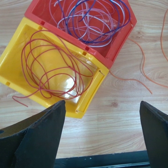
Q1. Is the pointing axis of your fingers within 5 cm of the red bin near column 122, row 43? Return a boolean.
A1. False

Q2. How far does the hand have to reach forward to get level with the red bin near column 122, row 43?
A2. 19.1 cm

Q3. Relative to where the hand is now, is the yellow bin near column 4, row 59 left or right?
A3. Left

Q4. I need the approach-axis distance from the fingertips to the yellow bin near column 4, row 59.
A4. 11.9 cm

